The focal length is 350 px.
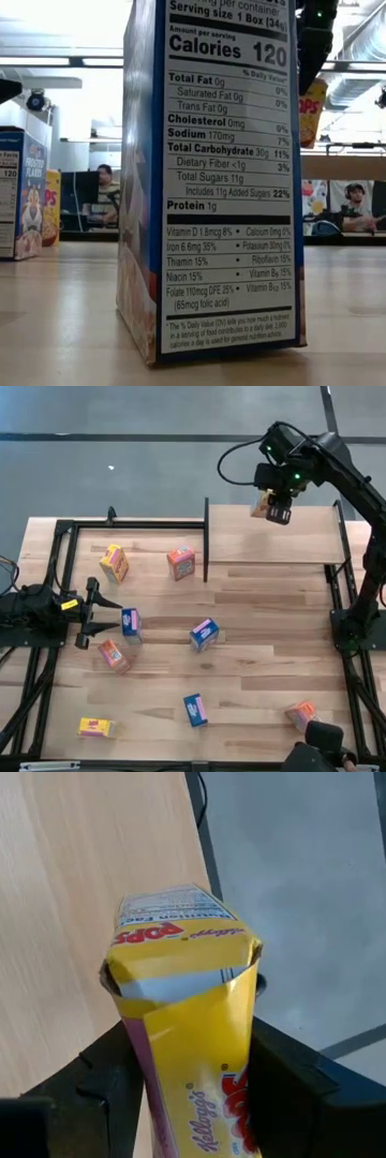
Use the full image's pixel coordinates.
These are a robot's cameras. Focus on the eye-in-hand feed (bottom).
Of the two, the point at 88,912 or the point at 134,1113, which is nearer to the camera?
the point at 134,1113

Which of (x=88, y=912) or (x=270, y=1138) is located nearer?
(x=270, y=1138)

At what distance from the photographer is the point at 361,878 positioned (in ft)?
5.056

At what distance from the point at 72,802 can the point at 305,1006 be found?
55.83 inches

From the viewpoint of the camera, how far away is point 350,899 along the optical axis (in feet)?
5.017

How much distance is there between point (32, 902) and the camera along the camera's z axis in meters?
0.214

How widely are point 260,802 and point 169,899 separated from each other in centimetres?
138.5

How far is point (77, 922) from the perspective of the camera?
225mm

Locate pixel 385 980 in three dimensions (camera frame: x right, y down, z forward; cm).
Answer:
(85.9, 7.0, 164.5)

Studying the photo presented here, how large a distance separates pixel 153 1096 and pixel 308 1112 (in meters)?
0.035

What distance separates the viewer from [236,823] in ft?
4.291

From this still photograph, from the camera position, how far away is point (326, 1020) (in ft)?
5.071

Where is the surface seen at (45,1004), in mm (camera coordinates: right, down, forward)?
(-98, 26, 223)

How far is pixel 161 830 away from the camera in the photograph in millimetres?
238

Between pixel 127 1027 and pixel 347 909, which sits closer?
pixel 127 1027

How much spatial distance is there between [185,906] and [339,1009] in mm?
1608

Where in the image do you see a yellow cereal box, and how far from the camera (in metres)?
[179, 1004], 0.072 metres

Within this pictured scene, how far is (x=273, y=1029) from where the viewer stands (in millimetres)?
92
